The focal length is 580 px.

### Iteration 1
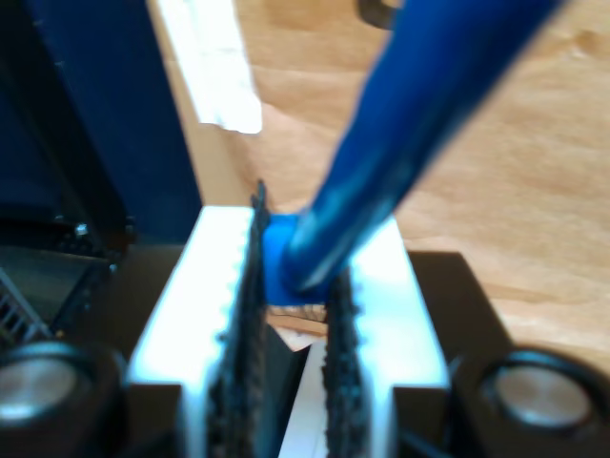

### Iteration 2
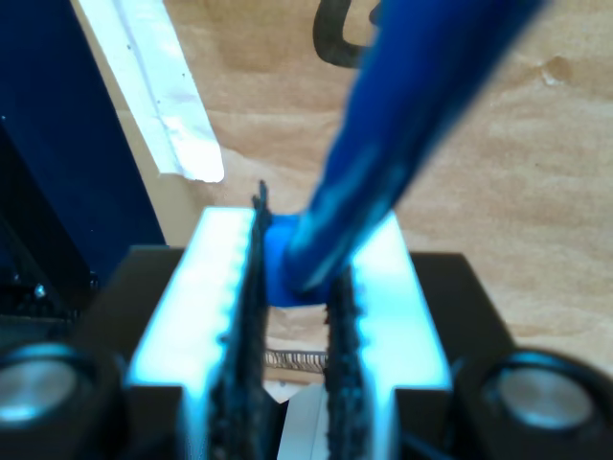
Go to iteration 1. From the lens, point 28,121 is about 17.0 inches away.
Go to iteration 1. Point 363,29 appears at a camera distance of 12.1 inches.
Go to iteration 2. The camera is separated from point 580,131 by 11.4 inches.
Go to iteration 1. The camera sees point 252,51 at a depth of 13.3 inches.
